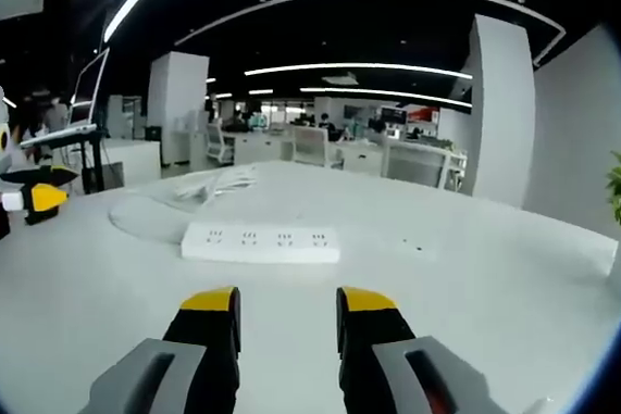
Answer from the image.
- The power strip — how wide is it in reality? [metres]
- It's about 0.050 meters across.
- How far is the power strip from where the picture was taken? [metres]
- Looks like 0.281 meters.
